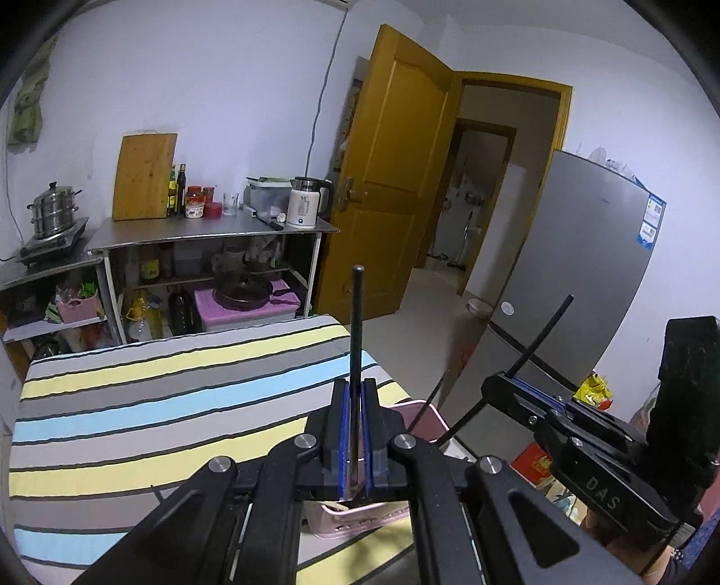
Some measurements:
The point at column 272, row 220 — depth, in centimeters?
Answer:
roughly 125.9 centimeters
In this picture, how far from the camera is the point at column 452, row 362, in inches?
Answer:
roughly 73.3 inches
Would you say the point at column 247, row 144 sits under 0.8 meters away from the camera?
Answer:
no
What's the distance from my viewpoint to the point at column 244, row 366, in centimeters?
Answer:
roughly 47.2 centimeters
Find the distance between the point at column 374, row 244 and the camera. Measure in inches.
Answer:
roughly 67.3 inches
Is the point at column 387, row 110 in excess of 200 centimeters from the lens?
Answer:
no
